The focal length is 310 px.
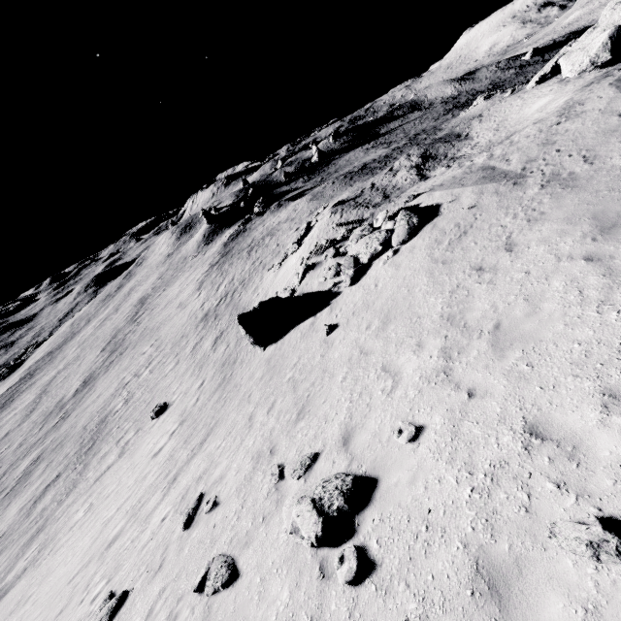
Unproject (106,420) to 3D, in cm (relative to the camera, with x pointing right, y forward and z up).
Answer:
(-1823, 2772, -983)

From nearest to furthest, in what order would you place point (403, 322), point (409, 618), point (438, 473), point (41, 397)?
point (409, 618)
point (438, 473)
point (403, 322)
point (41, 397)

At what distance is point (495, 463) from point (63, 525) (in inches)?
880

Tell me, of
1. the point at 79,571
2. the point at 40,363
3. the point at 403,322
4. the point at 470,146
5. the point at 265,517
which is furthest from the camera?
the point at 40,363

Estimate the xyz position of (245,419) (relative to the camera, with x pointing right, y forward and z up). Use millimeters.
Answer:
(-2587, 12266, -4312)

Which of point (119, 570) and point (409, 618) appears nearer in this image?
point (409, 618)

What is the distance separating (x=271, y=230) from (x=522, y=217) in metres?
38.4

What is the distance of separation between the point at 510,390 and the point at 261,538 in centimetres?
607

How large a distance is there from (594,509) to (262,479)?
719 cm

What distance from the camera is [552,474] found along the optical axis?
4.20 meters

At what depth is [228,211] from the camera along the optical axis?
76000mm

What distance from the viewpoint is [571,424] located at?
455 cm

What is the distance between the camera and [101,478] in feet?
61.5

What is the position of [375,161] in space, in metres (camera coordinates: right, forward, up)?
(9.62, 46.28, 22.20)

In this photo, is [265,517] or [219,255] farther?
[219,255]

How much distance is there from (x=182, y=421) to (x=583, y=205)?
19329 millimetres

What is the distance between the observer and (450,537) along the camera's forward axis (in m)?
4.43

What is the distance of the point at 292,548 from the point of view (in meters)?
6.11

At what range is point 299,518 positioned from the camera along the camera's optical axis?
244 inches

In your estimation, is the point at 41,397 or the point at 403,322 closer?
the point at 403,322

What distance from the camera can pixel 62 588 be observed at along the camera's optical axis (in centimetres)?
1166

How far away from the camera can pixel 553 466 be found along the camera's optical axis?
4270 millimetres

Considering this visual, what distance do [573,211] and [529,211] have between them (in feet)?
4.50
